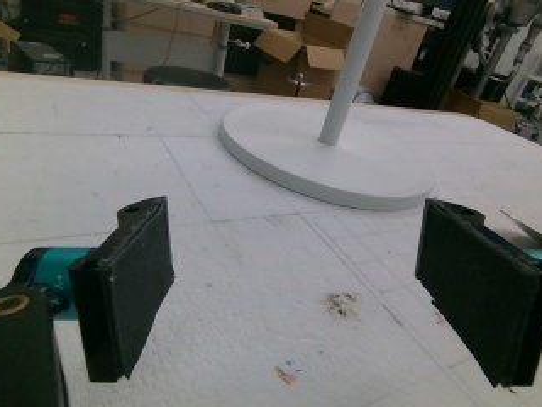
what is distance of the surface at (173, 134) to the camera Around 322mm
what is distance of the surface at (524, 126) to the camera Around 3882mm
what is distance of the surface at (495, 256) to the camera Around 74mm
what is distance of the surface at (292, 102) to the camera Around 504mm
what is distance of the surface at (507, 66) to the camera Around 3531mm
what is distance of the surface at (31, 239) to the camera Around 176mm
